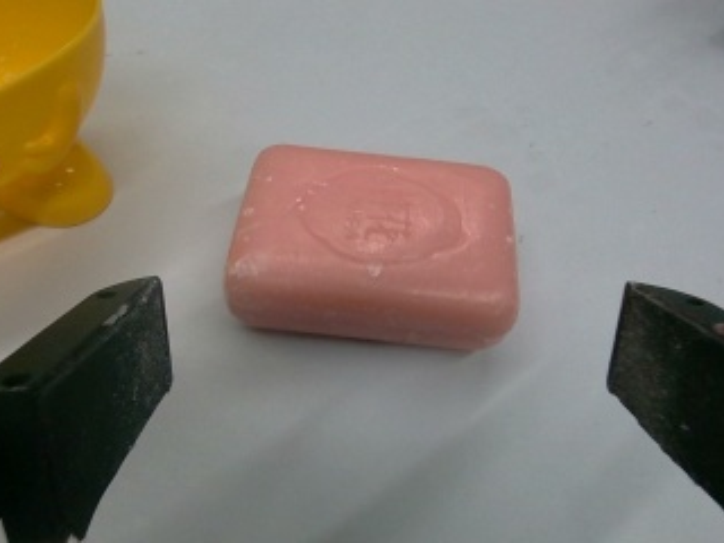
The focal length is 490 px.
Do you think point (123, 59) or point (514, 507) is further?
point (123, 59)

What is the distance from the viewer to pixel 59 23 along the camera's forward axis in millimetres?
141

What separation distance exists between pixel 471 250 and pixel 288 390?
6.2 cm

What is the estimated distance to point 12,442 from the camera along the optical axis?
2.25 inches

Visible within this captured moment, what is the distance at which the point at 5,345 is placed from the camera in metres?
0.13

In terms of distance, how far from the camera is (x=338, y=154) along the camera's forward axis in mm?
143

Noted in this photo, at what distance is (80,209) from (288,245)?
0.08 meters

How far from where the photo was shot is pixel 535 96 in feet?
0.68

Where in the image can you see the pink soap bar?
[374, 243]

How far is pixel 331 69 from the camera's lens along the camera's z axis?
0.21m

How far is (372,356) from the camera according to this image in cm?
14.1

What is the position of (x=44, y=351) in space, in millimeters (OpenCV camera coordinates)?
(-43, 11, 64)

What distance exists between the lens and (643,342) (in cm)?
8.3

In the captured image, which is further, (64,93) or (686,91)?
(686,91)

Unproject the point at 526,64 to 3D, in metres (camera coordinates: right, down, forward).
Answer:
(0.072, -0.091, 0.219)

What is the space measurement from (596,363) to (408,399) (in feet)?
0.19

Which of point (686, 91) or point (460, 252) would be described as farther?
point (686, 91)

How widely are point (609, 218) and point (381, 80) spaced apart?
104mm
